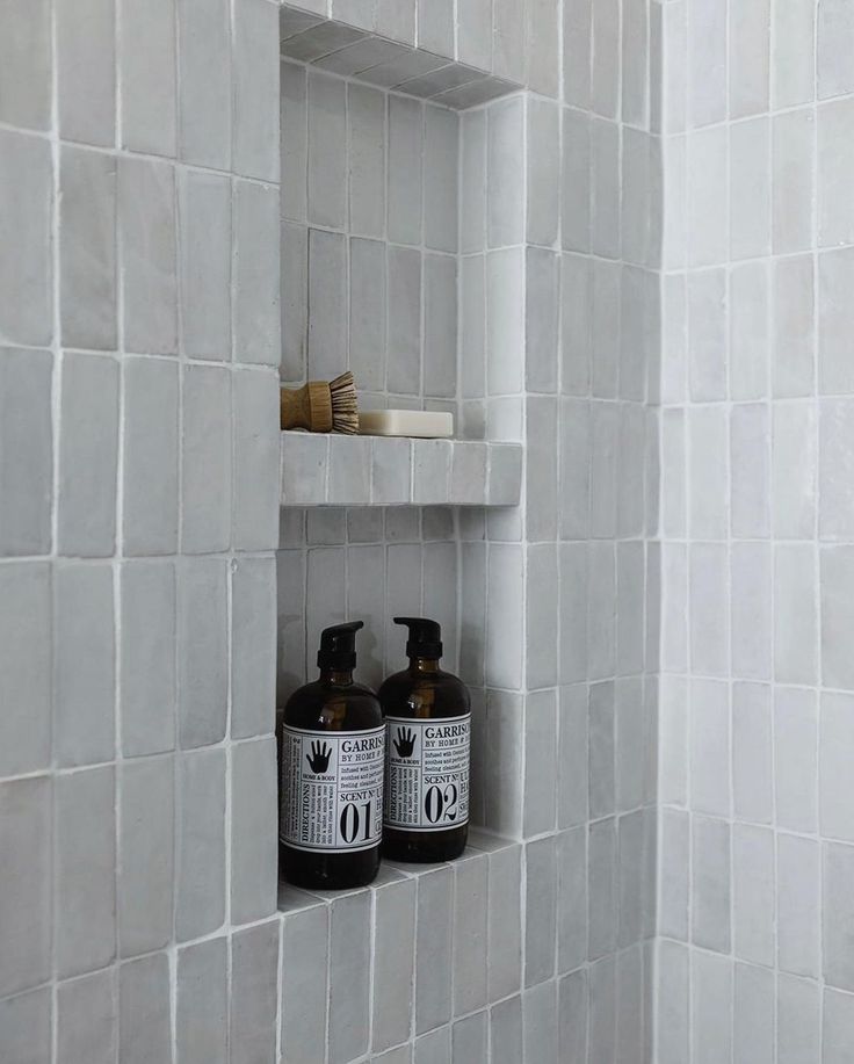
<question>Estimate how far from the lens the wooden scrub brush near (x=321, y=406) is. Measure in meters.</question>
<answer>1.606</answer>
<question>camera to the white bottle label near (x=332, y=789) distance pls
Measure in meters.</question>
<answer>1.577</answer>
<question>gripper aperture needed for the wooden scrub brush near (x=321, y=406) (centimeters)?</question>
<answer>4.3</answer>
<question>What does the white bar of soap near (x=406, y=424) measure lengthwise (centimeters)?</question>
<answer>8.2</answer>
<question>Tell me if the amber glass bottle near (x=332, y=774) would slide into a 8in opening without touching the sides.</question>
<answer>yes</answer>
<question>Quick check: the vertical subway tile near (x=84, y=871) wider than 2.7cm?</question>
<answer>yes</answer>
